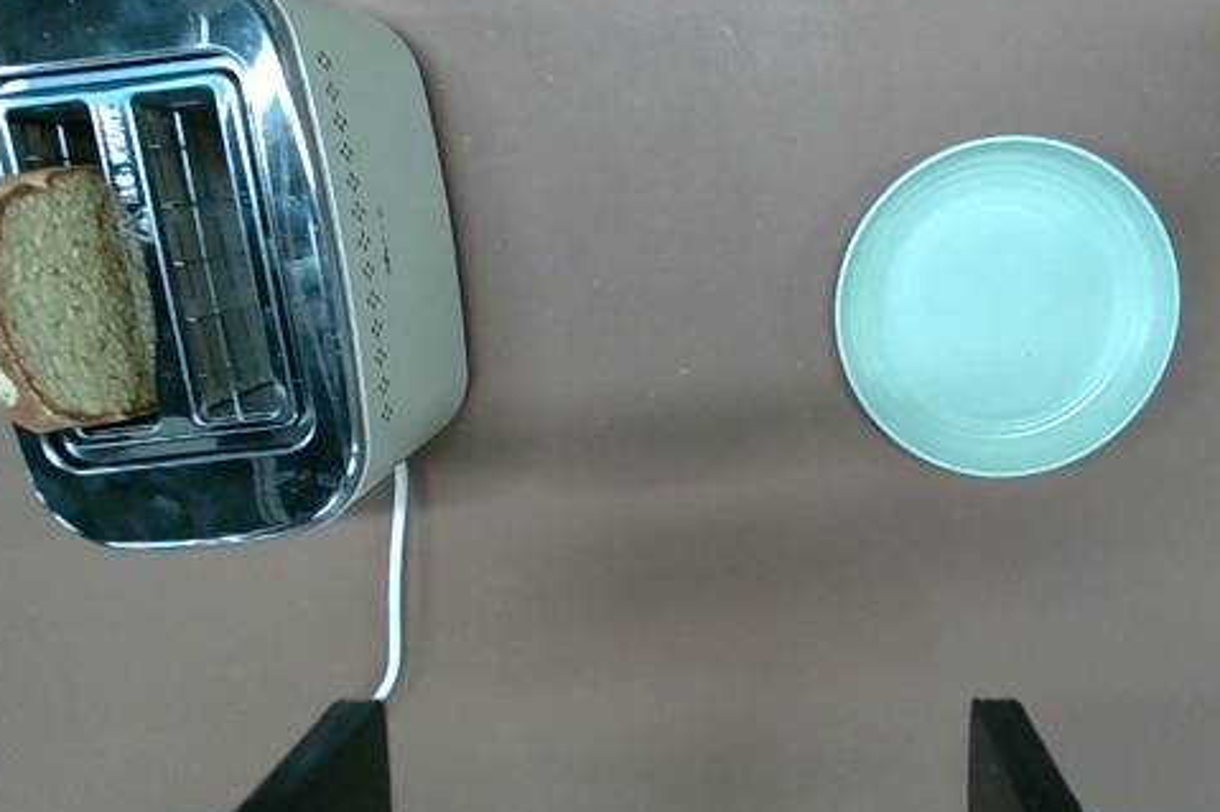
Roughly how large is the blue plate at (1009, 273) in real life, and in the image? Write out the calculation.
True size ≈ 19.8 cm
Edge pixels: (836, 305), (1177, 305)
Apparent size = 1177 - 836 = 341 px
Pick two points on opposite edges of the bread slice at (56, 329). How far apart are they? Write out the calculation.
True size ≈ 10.1 cm
Edge pixels: (25, 173), (75, 422)
Apparent size = sqrt((75 - 25)^2 + (422 - 173)^2) = 254 px
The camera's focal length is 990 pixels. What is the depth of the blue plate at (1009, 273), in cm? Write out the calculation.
Depth = focal length * true size / apparent size = 990 * 19.8 / 341 = 57.5 cm
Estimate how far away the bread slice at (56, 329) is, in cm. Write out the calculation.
Depth = focal length * true size / apparent size = 990 * 10.1 / 254 = 39.4 cm
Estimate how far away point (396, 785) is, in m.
0.652
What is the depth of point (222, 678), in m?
0.638
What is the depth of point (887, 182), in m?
0.579
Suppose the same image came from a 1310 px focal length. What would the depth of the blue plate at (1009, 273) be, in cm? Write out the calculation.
Depth = focal length * true size / apparent size = 1310 * 19.8 / 341 = 76.1 cm
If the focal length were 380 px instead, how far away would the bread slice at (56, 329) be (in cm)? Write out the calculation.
Depth = focal length * true size / apparent size = 380 * 10.1 / 254 = 15.1 cm
